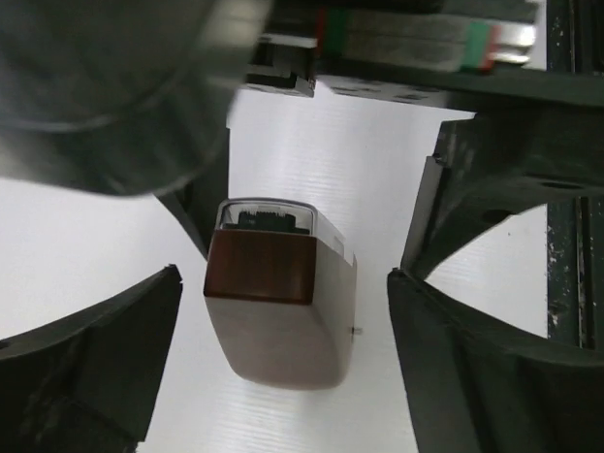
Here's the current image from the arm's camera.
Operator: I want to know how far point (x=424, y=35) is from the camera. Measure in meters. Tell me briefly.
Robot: I'd say 0.069 meters.
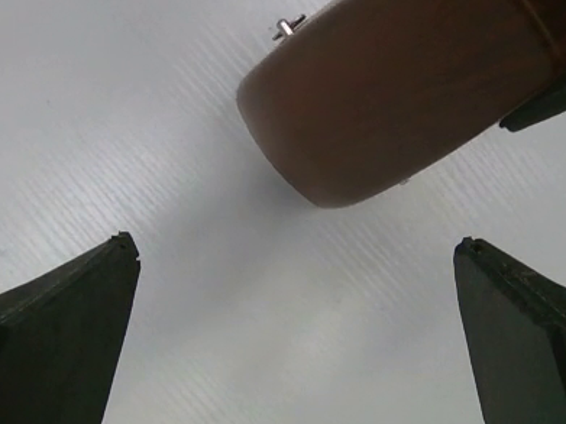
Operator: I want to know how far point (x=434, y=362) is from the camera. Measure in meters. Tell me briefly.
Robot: I'd say 0.322 meters.
